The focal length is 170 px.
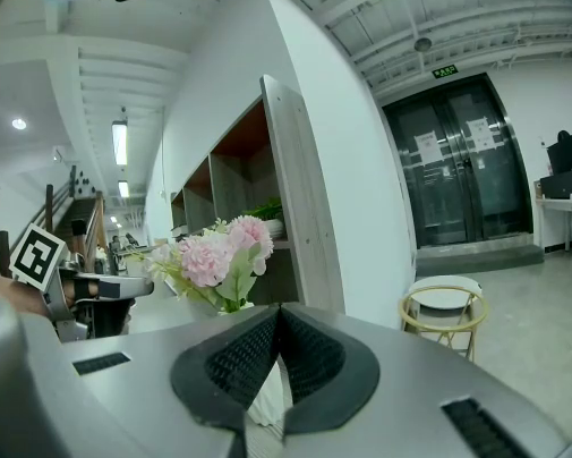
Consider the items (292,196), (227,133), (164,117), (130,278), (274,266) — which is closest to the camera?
(130,278)

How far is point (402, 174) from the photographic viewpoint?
233.8 centimetres

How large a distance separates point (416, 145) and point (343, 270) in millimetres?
2932

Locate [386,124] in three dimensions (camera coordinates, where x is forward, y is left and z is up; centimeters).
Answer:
(225.7, -162.7, 166.4)

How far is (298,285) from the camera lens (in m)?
0.271

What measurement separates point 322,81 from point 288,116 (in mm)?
391

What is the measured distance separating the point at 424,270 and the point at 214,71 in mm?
3321

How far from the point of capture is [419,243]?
7.862 feet

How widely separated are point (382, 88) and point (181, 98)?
266.2 cm

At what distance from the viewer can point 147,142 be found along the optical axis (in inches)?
89.63

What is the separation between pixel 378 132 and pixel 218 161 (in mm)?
1336

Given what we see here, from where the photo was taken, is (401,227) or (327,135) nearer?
(327,135)

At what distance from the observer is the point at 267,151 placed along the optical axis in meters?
0.473

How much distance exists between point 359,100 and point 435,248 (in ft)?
8.286

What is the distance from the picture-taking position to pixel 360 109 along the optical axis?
0.847 metres

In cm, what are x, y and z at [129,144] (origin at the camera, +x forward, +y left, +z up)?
(211.8, 268.8, 143.7)

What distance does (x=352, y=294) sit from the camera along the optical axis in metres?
0.416

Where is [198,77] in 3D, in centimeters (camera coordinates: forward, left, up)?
(79.6, 55.5, 96.6)

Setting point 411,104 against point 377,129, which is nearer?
point 377,129

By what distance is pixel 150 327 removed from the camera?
0.529 metres

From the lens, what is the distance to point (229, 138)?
392mm

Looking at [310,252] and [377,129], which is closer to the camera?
[310,252]

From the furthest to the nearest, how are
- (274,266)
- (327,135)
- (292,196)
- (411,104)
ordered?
(411,104) → (274,266) → (327,135) → (292,196)
